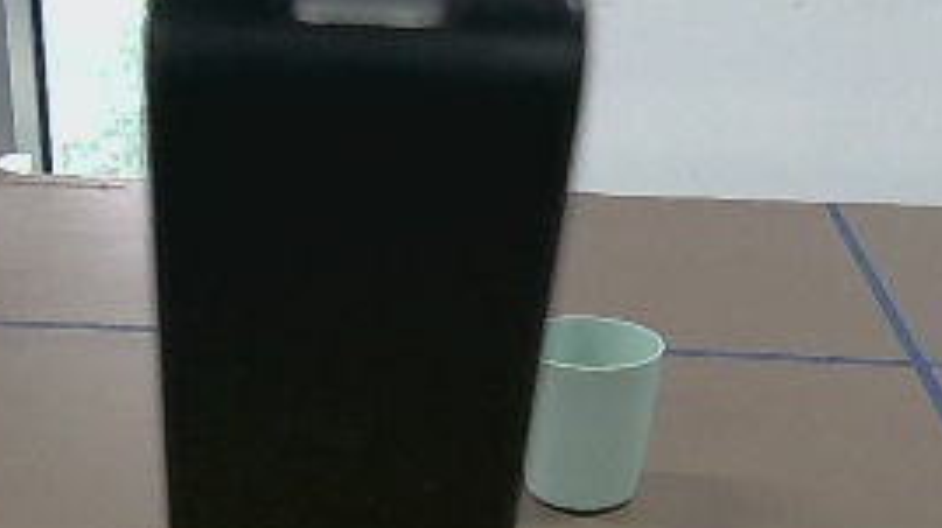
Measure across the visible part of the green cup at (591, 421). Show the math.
Actual size ≈ 10.5 cm
Endpoints: (576, 511), (610, 318)
Apparent size = √((610 - 576)² + (511 - 318)²) = 196 px
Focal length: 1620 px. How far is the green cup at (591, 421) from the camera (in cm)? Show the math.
Distance from the camera = focal length · actual size / apparent size = 1620 · 10.5 / 196 = 86.8 cm
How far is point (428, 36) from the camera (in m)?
0.097
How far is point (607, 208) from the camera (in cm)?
137.3
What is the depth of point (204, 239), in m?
0.104
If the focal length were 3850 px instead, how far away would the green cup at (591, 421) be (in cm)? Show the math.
Distance from the camera = focal length · actual size / apparent size = 3850 · 10.5 / 196 = 206.2 cm
